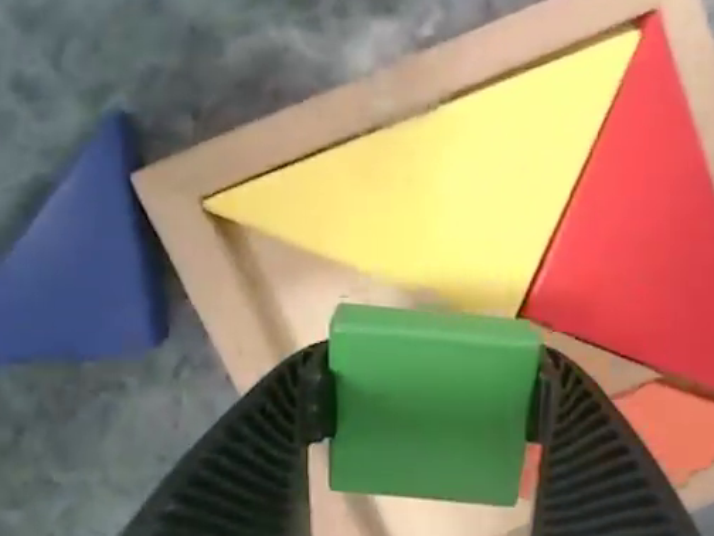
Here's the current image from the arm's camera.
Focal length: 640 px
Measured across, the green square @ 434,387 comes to 4 cm.
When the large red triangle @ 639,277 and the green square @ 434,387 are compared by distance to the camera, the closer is the green square.
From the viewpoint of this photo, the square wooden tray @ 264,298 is 14 cm away.
